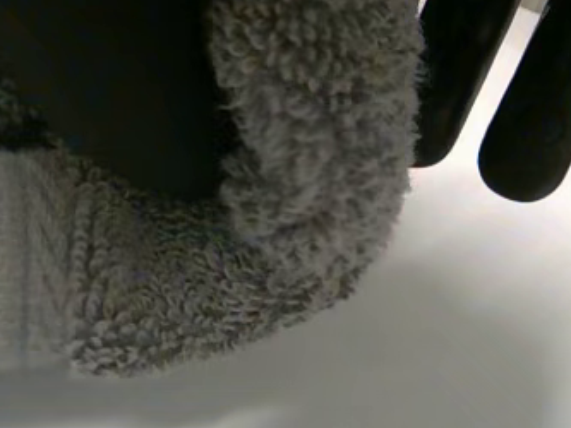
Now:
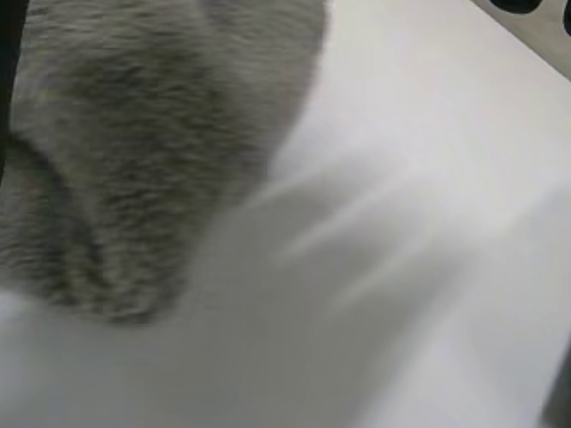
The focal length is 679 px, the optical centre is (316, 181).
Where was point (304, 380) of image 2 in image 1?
out of view
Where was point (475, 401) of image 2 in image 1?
out of view
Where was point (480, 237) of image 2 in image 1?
out of view
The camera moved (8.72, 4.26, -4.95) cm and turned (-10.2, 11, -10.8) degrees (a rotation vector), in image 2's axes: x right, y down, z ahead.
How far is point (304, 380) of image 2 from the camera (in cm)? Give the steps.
Same point in image 1: out of view, so can't triangulate
Estimated depth ≈ 18.8 cm
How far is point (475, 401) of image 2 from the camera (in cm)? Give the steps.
Same point in image 1: out of view, so can't triangulate
Estimated depth ≈ 21.7 cm
